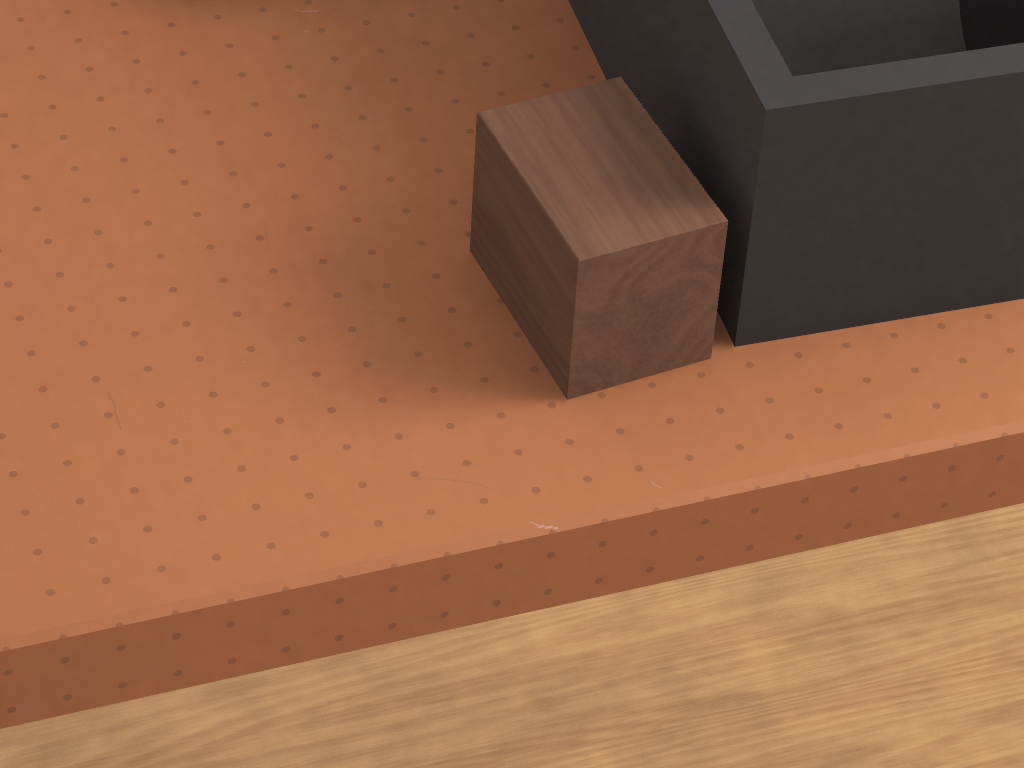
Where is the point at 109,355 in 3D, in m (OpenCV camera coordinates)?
(-0.097, -0.007, 0.780)

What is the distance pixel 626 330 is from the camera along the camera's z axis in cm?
76.8

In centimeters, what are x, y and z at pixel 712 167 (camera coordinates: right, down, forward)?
(4.9, -5.3, 78.7)

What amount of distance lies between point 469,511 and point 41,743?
1178mm

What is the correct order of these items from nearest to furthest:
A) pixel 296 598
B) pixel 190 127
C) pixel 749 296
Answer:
pixel 296 598, pixel 749 296, pixel 190 127

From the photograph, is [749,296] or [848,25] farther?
[848,25]

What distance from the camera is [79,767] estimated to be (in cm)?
187.2

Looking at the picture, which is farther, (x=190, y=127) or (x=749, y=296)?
(x=190, y=127)

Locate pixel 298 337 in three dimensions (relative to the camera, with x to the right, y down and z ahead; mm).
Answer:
(-52, -11, 788)

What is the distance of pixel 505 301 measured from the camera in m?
0.798

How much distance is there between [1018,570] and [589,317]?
4.267 ft

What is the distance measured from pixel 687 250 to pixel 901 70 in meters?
0.065

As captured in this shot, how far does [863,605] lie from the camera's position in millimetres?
1991

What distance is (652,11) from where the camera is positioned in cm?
81.4

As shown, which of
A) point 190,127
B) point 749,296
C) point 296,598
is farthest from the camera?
point 190,127

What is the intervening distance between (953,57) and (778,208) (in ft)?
0.177

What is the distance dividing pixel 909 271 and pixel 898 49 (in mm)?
105

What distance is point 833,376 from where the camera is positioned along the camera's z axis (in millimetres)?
787

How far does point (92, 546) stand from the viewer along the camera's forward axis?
0.735 meters

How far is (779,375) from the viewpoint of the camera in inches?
30.96

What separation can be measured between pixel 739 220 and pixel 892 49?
0.125 m

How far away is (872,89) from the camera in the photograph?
0.748 metres
